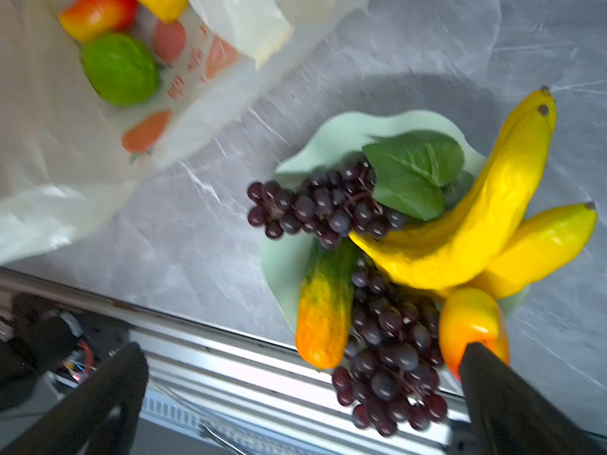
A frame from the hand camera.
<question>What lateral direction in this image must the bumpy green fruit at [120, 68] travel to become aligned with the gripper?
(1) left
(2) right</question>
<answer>2</answer>
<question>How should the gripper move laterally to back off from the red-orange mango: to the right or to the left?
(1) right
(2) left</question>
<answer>1</answer>
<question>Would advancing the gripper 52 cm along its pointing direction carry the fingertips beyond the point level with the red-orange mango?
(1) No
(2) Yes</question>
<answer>2</answer>
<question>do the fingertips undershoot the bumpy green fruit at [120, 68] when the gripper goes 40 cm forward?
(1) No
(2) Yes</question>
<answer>1</answer>
